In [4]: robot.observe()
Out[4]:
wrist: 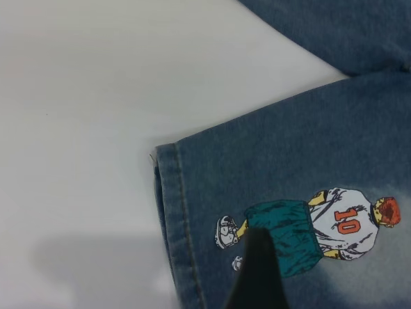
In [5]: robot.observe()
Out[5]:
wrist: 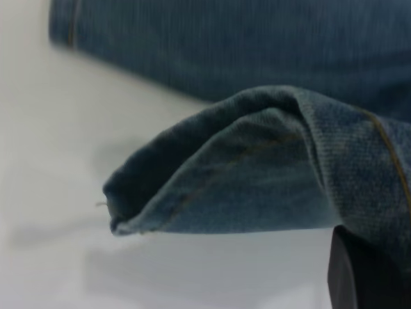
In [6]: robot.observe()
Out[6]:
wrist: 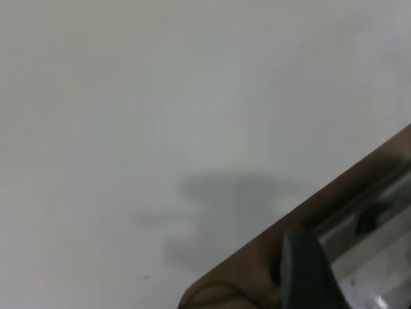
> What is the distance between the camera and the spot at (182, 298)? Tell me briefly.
About 43.4 centimeters.
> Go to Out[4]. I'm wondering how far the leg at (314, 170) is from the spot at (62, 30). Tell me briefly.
Estimated: 23.9 centimeters.
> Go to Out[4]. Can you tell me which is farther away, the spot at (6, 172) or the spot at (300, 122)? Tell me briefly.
I think the spot at (300, 122).
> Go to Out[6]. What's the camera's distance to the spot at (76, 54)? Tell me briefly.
45.7 centimeters, roughly.
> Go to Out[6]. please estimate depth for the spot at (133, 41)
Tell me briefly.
Looks like 46.1 centimeters.
